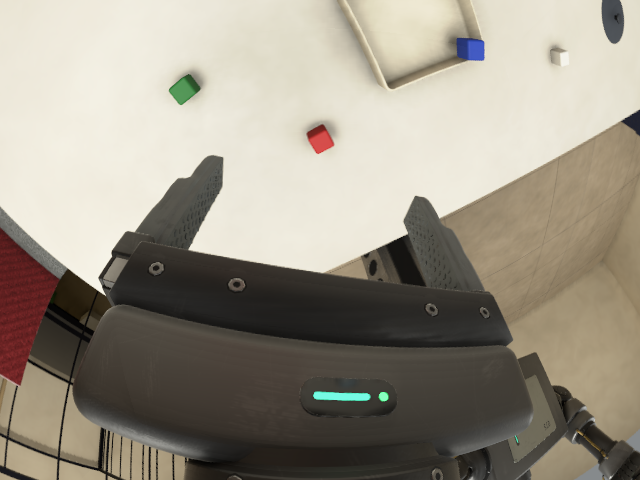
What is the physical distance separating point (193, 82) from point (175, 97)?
2.5 centimetres

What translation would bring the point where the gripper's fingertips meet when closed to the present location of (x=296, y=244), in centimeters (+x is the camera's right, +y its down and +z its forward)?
(-3.7, 3.6, 27.6)

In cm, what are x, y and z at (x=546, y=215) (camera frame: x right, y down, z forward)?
(183.3, -19.8, 163.5)

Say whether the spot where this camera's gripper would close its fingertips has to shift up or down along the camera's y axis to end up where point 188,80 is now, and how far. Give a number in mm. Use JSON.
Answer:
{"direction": "up", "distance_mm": 133}

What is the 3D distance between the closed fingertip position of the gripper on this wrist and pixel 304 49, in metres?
0.191

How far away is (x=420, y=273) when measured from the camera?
0.956 metres

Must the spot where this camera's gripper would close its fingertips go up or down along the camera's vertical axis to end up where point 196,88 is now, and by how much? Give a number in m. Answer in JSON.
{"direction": "up", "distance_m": 0.129}

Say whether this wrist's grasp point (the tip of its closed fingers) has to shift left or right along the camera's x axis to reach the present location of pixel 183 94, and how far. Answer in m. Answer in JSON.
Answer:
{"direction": "left", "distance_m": 0.139}

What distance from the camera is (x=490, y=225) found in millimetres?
1598

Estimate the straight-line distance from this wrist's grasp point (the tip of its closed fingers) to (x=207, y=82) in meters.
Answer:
0.207

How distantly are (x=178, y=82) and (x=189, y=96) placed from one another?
0.020 metres

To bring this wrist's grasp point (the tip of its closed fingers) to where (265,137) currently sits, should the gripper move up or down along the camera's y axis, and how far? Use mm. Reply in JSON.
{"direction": "up", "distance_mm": 92}

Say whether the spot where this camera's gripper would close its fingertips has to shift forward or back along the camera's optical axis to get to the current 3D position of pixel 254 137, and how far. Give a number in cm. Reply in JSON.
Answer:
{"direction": "forward", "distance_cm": 14.6}

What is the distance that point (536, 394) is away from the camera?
42.9cm

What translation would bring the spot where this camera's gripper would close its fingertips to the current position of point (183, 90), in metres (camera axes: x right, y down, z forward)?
(-0.139, -0.123, 0.070)

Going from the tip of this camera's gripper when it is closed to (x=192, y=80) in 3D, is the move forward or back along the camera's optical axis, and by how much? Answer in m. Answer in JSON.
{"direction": "forward", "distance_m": 0.077}

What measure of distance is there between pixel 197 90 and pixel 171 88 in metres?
0.028

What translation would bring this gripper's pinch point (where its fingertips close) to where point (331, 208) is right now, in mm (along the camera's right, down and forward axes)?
(17, -17, 236)

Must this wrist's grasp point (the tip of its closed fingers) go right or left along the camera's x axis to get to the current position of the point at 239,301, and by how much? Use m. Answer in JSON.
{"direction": "left", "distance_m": 0.018}

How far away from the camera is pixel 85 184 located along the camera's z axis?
0.923 feet
